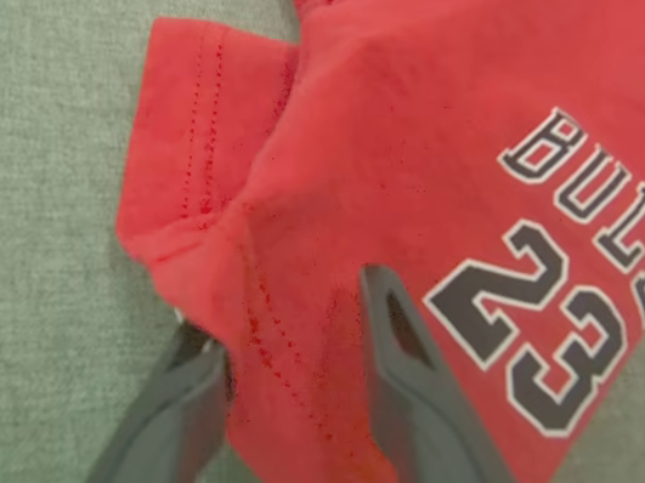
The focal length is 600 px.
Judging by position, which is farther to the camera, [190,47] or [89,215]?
[190,47]

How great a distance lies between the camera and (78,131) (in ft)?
0.455

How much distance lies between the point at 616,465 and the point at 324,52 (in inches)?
4.76

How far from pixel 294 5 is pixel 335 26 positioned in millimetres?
56

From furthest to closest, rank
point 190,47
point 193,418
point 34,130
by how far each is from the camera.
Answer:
point 190,47 → point 34,130 → point 193,418

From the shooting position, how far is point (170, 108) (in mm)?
148

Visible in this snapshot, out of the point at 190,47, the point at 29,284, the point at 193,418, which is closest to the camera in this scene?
the point at 193,418

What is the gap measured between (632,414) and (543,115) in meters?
0.079

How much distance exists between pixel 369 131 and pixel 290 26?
0.252 feet

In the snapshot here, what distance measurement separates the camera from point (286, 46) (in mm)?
167

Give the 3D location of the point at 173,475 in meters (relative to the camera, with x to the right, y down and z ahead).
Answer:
(-0.019, 0.029, 0.072)

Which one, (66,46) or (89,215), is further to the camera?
(66,46)

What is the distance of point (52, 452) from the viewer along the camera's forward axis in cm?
10.0

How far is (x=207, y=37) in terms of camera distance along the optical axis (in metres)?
0.161

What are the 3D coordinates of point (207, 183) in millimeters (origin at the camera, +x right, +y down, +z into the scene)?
(-27, -14, 139)

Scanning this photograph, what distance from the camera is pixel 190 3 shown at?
0.588 ft

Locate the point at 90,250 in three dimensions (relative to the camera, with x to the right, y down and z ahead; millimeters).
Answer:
(-50, 2, 123)

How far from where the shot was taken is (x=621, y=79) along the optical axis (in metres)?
0.172

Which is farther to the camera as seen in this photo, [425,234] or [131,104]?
[131,104]

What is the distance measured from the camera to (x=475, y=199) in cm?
13.6

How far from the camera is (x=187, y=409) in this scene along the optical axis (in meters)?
0.080

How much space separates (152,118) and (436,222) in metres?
0.073

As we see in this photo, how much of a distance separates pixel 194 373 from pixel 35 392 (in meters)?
0.039
